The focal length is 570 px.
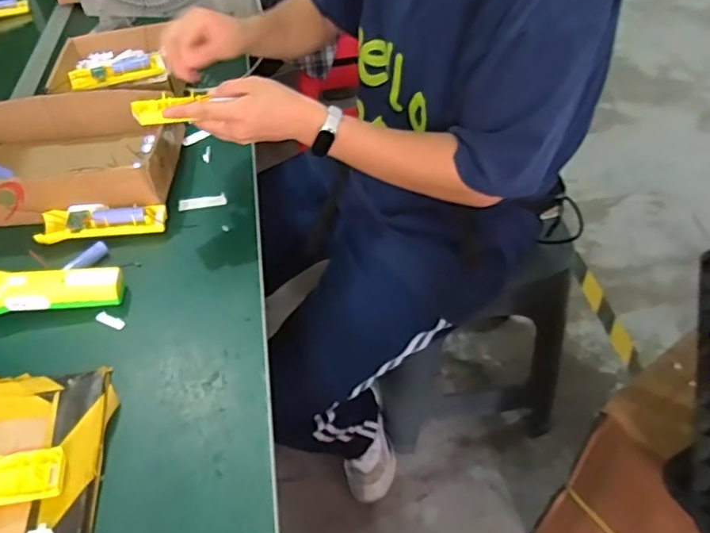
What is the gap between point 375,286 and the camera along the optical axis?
807 mm

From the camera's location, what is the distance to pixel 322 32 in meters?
0.94

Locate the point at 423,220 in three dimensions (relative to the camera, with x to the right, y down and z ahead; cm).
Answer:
(9.3, -6.4, 82.7)

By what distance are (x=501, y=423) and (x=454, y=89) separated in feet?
2.91

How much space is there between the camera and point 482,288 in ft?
2.85

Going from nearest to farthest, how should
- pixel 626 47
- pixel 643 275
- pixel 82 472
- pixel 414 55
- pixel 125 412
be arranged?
pixel 82 472, pixel 125 412, pixel 414 55, pixel 643 275, pixel 626 47

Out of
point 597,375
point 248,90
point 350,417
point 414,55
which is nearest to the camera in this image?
point 248,90

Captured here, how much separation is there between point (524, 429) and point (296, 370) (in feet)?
2.13

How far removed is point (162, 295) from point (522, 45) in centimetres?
46.2

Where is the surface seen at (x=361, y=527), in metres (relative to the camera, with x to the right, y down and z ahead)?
(0.010, 0.543, 1.168)

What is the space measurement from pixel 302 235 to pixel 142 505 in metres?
0.56

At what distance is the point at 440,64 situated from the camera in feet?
2.21

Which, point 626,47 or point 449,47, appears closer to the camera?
point 449,47

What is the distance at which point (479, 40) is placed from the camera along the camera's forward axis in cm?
60.5

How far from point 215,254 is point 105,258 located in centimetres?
13.9

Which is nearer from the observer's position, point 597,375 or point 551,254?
point 551,254

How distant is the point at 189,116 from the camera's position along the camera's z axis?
0.63 meters

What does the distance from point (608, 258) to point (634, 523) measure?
94.7 cm

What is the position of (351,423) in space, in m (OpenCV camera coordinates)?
(-0.012, 0.312, 1.119)

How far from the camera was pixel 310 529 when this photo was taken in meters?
1.16

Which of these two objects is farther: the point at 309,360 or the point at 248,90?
the point at 309,360

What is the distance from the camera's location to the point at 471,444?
1.31 m

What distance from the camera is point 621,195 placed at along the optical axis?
182.4cm
